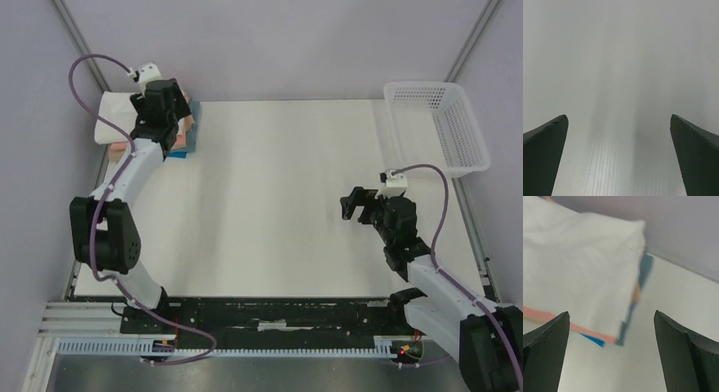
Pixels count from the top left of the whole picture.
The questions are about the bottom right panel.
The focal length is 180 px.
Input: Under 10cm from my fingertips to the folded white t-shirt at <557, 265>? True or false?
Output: false
